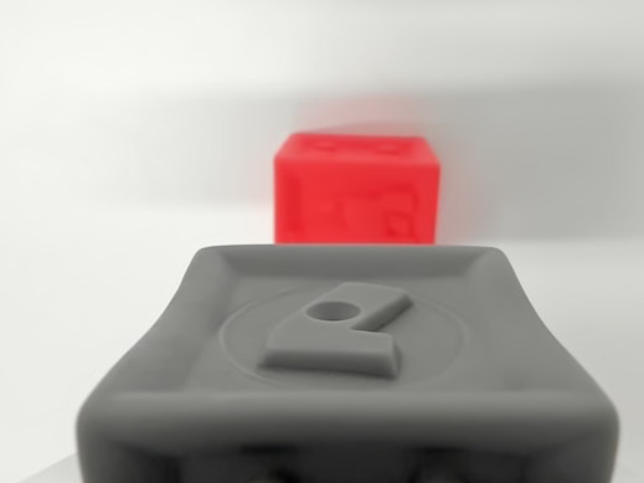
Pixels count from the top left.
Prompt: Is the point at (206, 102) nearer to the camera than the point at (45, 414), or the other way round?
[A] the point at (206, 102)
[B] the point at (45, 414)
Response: A

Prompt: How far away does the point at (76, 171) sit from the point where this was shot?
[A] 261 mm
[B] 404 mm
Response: A

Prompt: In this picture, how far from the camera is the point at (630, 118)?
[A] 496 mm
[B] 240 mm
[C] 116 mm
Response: B

